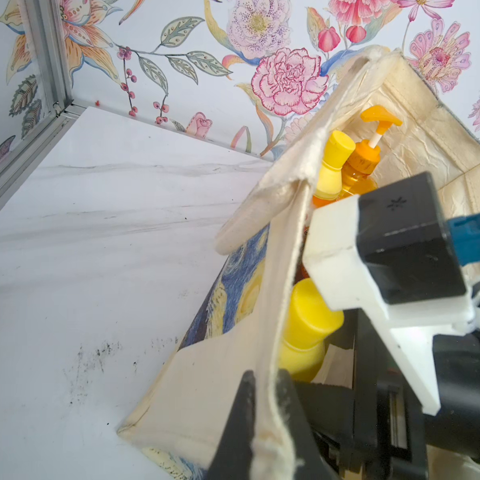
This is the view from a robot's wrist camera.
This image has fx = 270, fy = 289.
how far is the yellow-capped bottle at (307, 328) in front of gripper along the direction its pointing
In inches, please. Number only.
1.2
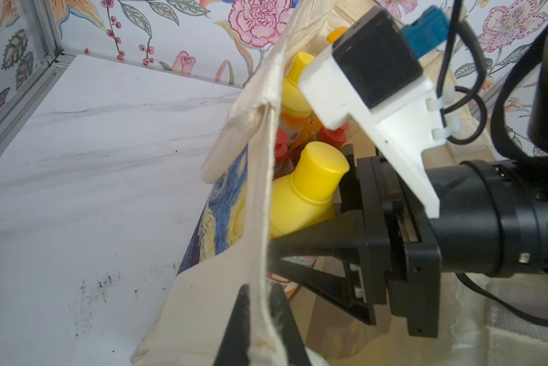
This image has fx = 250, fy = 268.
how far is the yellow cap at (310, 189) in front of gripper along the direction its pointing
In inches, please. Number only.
2.2
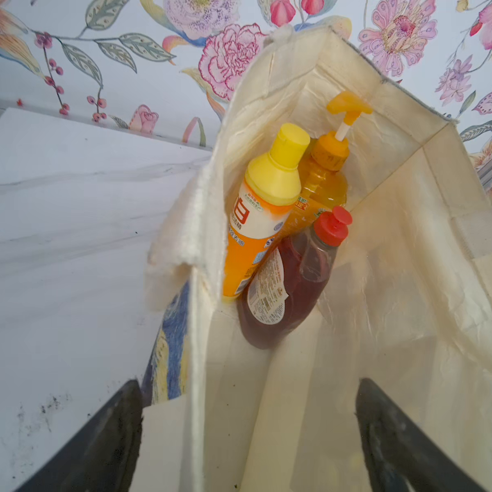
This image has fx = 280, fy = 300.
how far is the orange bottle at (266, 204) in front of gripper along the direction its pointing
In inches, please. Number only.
6.6
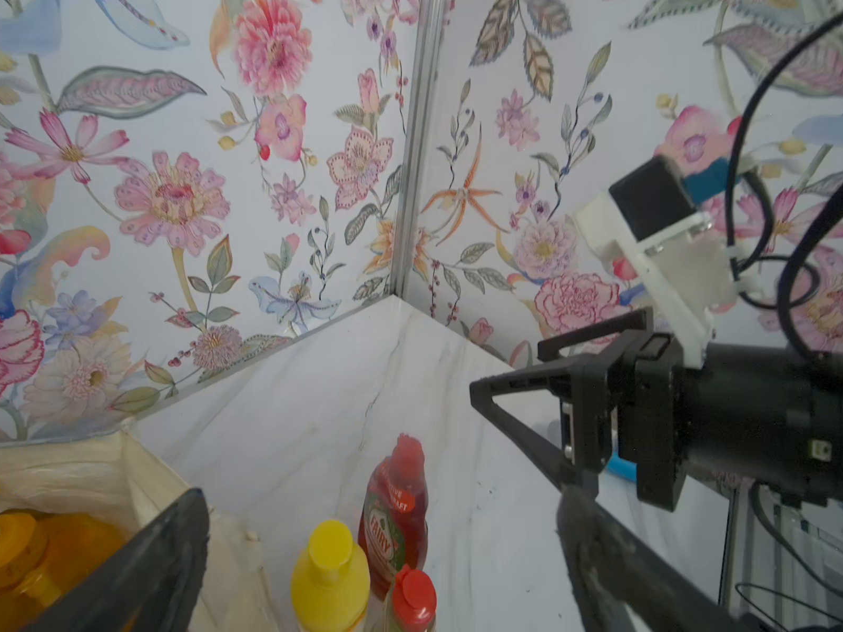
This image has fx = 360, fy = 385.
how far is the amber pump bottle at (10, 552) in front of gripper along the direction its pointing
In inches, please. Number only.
2.5
